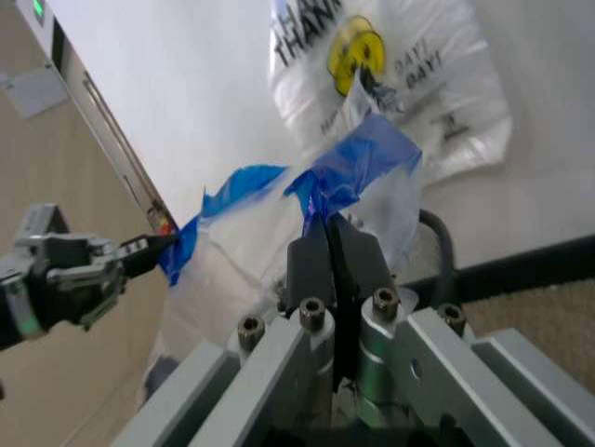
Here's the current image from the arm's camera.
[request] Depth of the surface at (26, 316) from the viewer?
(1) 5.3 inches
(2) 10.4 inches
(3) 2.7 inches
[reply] 2
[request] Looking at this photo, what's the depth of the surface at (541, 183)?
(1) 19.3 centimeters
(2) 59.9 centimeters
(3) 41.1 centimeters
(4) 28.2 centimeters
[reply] 3
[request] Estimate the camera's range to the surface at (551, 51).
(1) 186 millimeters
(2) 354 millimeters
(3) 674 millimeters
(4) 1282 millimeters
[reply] 2
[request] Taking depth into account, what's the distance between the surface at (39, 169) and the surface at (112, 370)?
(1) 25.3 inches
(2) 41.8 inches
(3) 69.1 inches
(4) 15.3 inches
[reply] 2
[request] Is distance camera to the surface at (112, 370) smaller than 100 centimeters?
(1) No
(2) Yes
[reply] 1
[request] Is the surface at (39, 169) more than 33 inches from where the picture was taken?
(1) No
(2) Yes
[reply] 2
